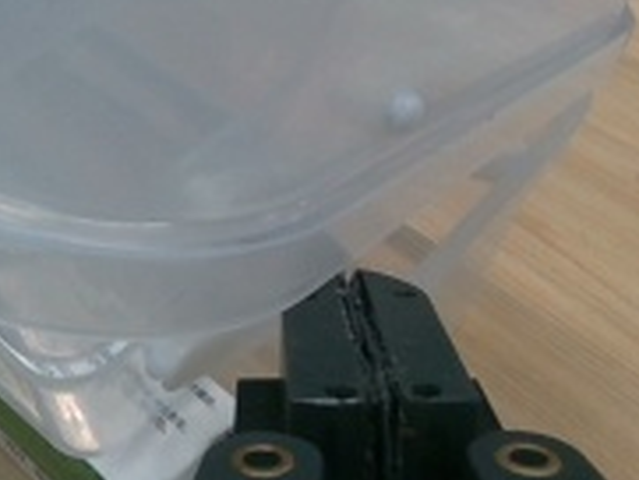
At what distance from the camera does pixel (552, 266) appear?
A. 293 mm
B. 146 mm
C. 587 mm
A.
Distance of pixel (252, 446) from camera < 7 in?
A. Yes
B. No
A.
